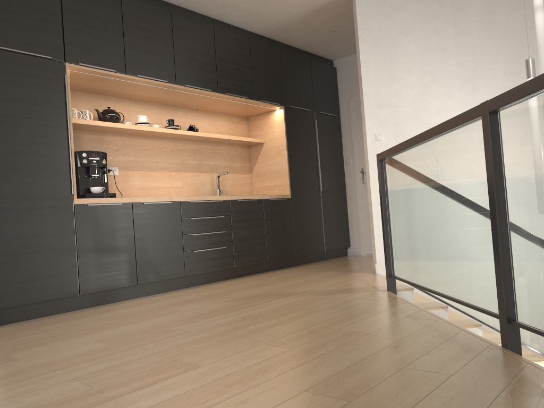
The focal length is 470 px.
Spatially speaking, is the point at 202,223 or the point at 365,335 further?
the point at 202,223

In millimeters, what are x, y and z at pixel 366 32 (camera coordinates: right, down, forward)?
(892, -1620, 4455)

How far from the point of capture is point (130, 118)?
4.69 m

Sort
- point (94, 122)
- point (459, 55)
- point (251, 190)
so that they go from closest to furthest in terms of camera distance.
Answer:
point (94, 122) → point (459, 55) → point (251, 190)

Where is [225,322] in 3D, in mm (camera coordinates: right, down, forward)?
(-274, 696, 2776)

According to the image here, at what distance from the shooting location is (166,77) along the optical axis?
14.2ft

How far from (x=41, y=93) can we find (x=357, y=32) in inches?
111

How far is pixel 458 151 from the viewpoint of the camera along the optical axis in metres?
2.23

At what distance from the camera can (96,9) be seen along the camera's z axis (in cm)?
384

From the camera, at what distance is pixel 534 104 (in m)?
1.64

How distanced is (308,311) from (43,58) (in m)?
2.66

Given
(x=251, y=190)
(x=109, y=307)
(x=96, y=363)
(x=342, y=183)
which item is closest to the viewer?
(x=96, y=363)

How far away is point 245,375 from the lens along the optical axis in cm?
180

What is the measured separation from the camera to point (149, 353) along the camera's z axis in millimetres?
2222

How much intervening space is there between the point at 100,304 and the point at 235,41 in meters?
3.01

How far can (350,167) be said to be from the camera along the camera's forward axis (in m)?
6.40

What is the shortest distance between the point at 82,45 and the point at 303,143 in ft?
9.32

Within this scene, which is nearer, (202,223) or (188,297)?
(188,297)

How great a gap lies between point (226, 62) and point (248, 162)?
140 centimetres

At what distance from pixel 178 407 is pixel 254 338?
33.3 inches

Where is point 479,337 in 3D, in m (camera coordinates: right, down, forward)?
(0.92, 0.59, 2.08)

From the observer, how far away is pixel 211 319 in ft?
9.45

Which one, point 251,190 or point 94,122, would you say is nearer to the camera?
point 94,122
